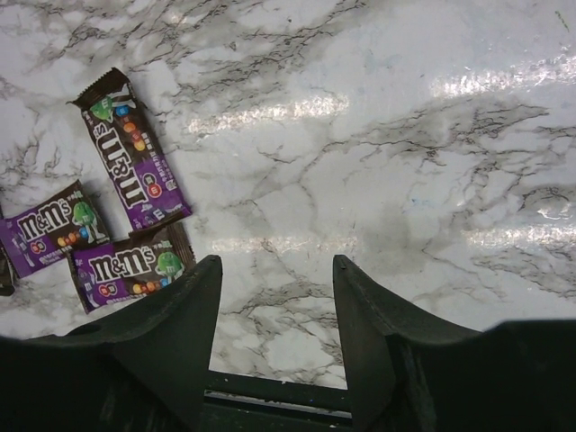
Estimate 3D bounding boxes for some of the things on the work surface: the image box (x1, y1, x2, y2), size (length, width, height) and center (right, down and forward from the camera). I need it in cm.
1. brown purple candy packet: [73, 68, 192, 230], [12.0, 5.3, 2.3], [-12.7, -5.0, 29.0] cm

